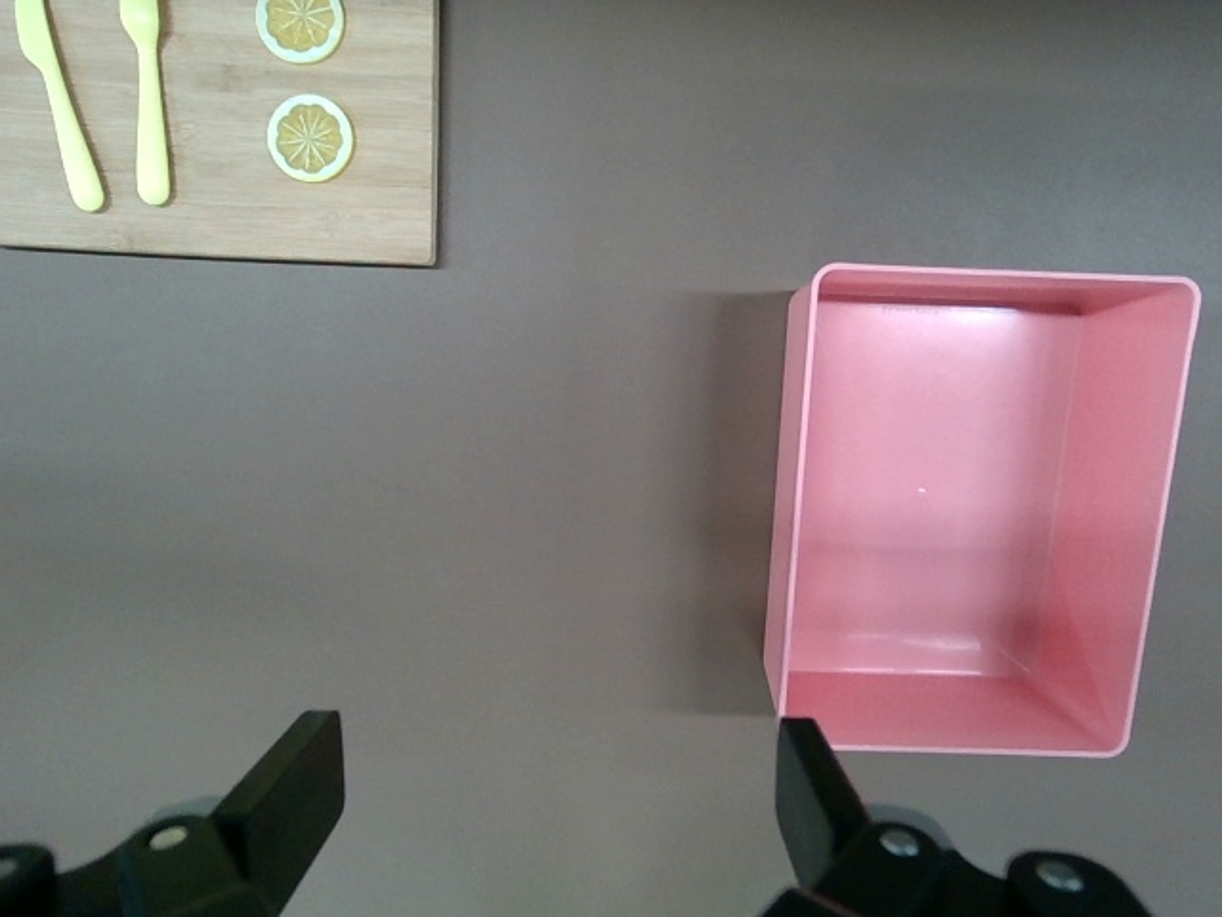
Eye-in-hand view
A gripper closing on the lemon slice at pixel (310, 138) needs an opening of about 5.8 centimeters.
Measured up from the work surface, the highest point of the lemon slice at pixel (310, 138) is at 1.7 centimeters.
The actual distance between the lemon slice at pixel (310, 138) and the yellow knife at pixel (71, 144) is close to 16.3 centimeters.
